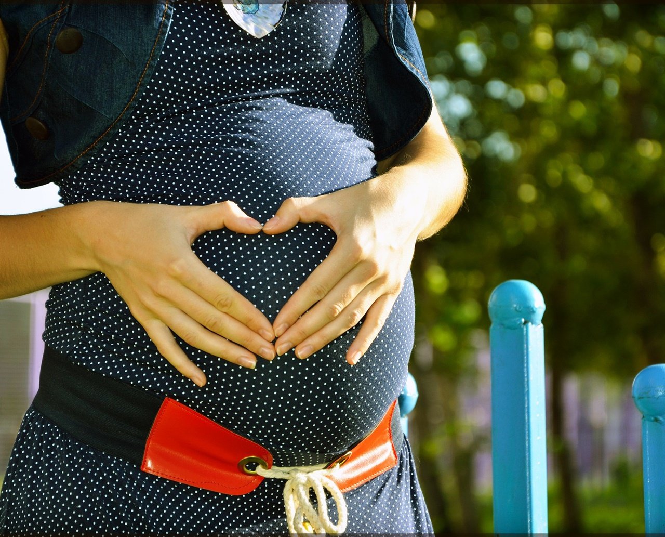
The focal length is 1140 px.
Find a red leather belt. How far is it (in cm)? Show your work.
Pixel: (184, 432)
Opposite edges: (32, 403), (391, 466)
Size in pixels = sqrt((391 - 32)^2 + (466 - 403)^2) = 364 px
Actual size: about 32.5 cm
Distance from the camera = focal length * actual size / size in pixels = 1140 * 32.5 / 364 = 101.8 cm
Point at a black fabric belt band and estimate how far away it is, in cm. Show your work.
Pixel: (120, 413)
Opposite edges: (38, 394), (397, 449)
Size in pixels = sqrt((397 - 38)^2 + (449 - 394)^2) = 363 px
Actual size: about 32.3 cm
Distance from the camera = focal length * actual size / size in pixels = 1140 * 32.3 / 363 = 101.4 cm
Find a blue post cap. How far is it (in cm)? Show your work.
Pixel: (516, 304)
Opposite edges: (488, 304), (544, 303)
Size in pixels = sqrt((544 - 488)^2 + (304 - 303)^2) = 56 px
Actual size: about 7.0 cm
Distance from the camera = focal length * actual size / size in pixels = 1140 * 7.0 / 56 = 142.5 cm
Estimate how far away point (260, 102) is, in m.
1.097
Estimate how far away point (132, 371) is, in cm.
100.1
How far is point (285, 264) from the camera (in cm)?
103.8
